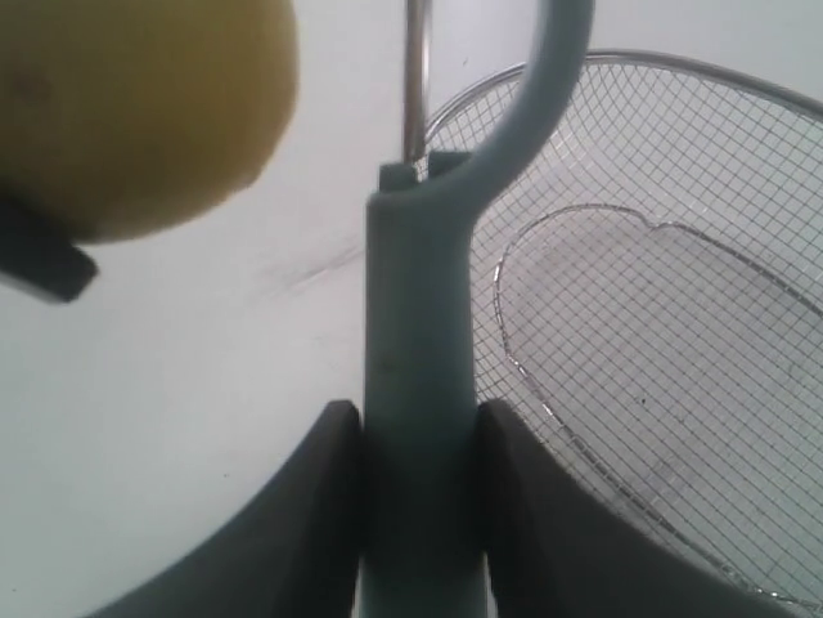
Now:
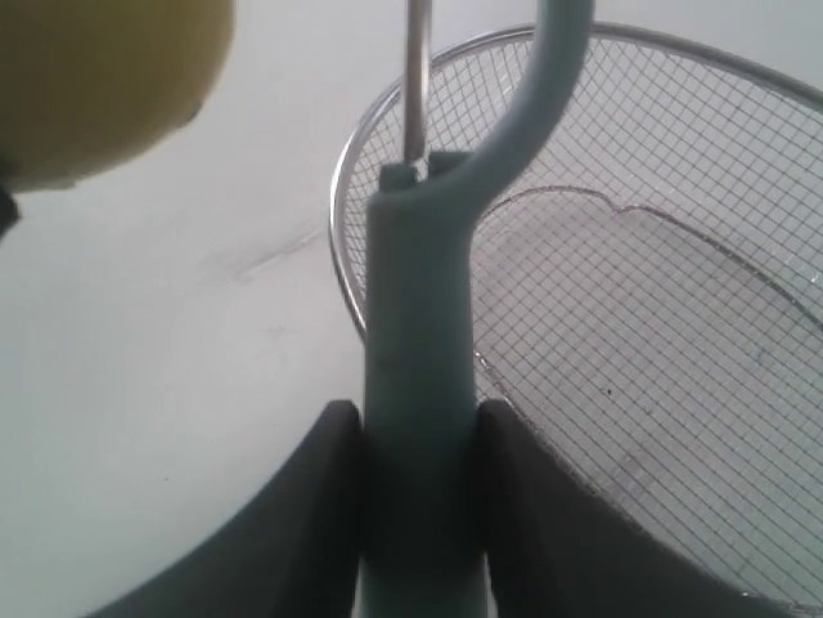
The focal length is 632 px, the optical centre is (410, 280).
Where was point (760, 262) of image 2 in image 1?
[791, 278]
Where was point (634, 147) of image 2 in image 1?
[668, 167]
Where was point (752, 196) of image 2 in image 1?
[784, 215]
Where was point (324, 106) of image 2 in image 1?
[371, 127]
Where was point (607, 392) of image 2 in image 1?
[641, 401]
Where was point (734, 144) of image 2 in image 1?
[766, 165]
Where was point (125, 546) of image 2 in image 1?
[190, 534]
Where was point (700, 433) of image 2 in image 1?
[731, 441]
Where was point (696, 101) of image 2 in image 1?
[729, 124]
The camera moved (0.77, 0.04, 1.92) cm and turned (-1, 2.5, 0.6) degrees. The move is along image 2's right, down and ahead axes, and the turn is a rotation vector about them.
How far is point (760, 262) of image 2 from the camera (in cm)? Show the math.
Match in image 1: (791, 278)
Lens distortion: small
Without the rotation = (791, 278) rotated by (1, -2.5, -0.6) degrees = (754, 263)
Disparity in x = 754 - 760 = -6 px, too small to triangulate
Depth: about 29.4 cm
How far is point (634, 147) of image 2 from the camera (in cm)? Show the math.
Match in image 1: (668, 167)
Lens distortion: small
Without the rotation = (668, 167) rotated by (1, -2.5, -0.6) degrees = (636, 155)
Disparity in y = 155 - 147 = 8 px, too small to triangulate
Depth: about 31.6 cm
